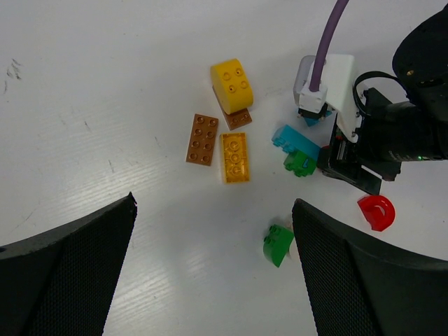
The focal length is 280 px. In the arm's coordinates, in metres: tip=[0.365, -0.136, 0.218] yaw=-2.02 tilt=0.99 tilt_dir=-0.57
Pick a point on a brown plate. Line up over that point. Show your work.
Brown plate: pixel (204, 139)
Spot straight below the gripper: (191, 199)
Gap right in the picture ≈ 0.014 m
Gap up in the picture ≈ 0.077 m
Picture right, in the arm's axes = (cos(yaw), sin(yaw)) = (cos(-2.02), sin(-2.02)) = (-0.434, -0.901)
Picture up, in the arm's axes = (-sin(yaw), cos(yaw)) = (0.901, -0.434)
Move = gap right × picture right + gap up × picture up = 0.014 × (-0.434, -0.901) + 0.077 × (0.901, -0.434) = (0.063, -0.046) m
Goal = tip + move = (0.365, -0.136) + (0.063, -0.046) = (0.428, -0.182) m
Length of the move = √(0.063² + (-0.046)²) = 0.078 m
Lined up to begin with (within 0.02 m)? 0.078 ≥ 0.02, so no
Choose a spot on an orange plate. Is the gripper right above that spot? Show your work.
Orange plate: pixel (234, 157)
Spot straight below the gripper: (191, 199)
Gap right in the picture ≈ 0.054 m
Gap up in the picture ≈ 0.055 m
Picture right, in the arm's axes = (cos(yaw), sin(yaw)) = (cos(-2.02), sin(-2.02)) = (-0.434, -0.901)
Picture up, in the arm's axes = (-sin(yaw), cos(yaw)) = (0.901, -0.434)
Move = gap right × picture right + gap up × picture up = 0.054 × (-0.434, -0.901) + 0.055 × (0.901, -0.434) = (0.026, -0.073) m
Goal = tip + move = (0.365, -0.136) + (0.026, -0.073) = (0.391, -0.209) m
Length of the move = √(0.026² + (-0.073)²) = 0.077 m
Lined up (within 0.02 m)? 0.077 ≥ 0.02, so no
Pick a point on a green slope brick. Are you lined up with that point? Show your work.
Green slope brick: pixel (278, 244)
Spot straight below the gripper: (191, 199)
Gap right in the picture ≈ 0.107 m
Gap up in the picture ≈ -0.055 m
Picture right, in the arm's axes = (cos(yaw), sin(yaw)) = (cos(-2.02), sin(-2.02)) = (-0.434, -0.901)
Picture up, in the arm's axes = (-sin(yaw), cos(yaw)) = (0.901, -0.434)
Move = gap right × picture right + gap up × picture up = 0.107 × (-0.434, -0.901) + (-0.055) × (0.901, -0.434) = (-0.096, -0.073) m
Goal = tip + move = (0.365, -0.136) + (-0.096, -0.073) = (0.269, -0.209) m
Length of the move = √((-0.096)² + (-0.073)²) = 0.121 m
Lined up (within 0.02 m)? 0.121 ≥ 0.02, so no
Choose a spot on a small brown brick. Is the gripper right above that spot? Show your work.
Small brown brick: pixel (239, 119)
Spot straight below the gripper: (191, 199)
Gap right in the picture ≈ 0.060 m
Gap up in the picture ≈ 0.106 m
Picture right, in the arm's axes = (cos(yaw), sin(yaw)) = (cos(-2.02), sin(-2.02)) = (-0.434, -0.901)
Picture up, in the arm's axes = (-sin(yaw), cos(yaw)) = (0.901, -0.434)
Move = gap right × picture right + gap up × picture up = 0.060 × (-0.434, -0.901) + 0.106 × (0.901, -0.434) = (0.069, -0.100) m
Goal = tip + move = (0.365, -0.136) + (0.069, -0.100) = (0.434, -0.236) m
Length of the move = √(0.069² + (-0.100)²) = 0.121 m
Lined up (within 0.02 m)? 0.121 ≥ 0.02, so no
